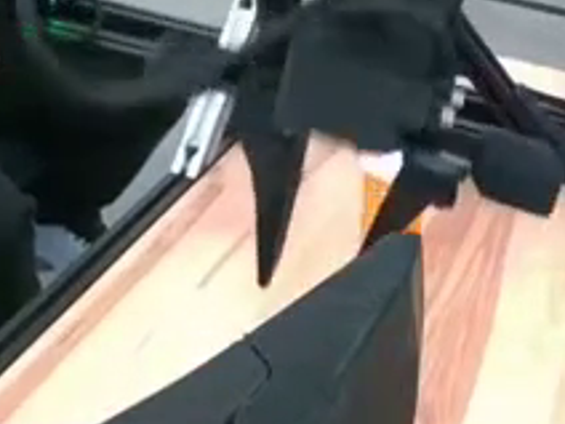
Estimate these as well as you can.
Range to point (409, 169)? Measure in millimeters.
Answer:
367
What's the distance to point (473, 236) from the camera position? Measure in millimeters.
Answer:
586
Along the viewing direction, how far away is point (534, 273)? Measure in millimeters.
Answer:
551
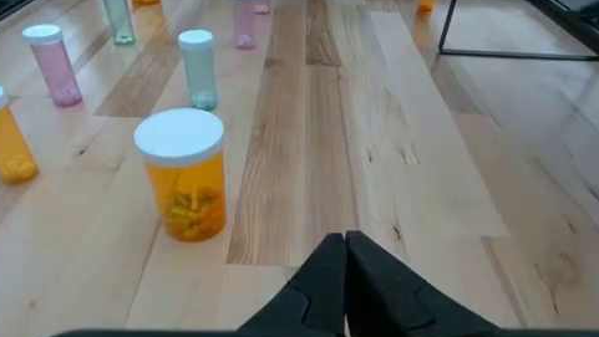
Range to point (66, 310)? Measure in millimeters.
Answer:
201
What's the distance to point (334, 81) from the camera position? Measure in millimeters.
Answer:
404
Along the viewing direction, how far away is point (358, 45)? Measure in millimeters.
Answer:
479
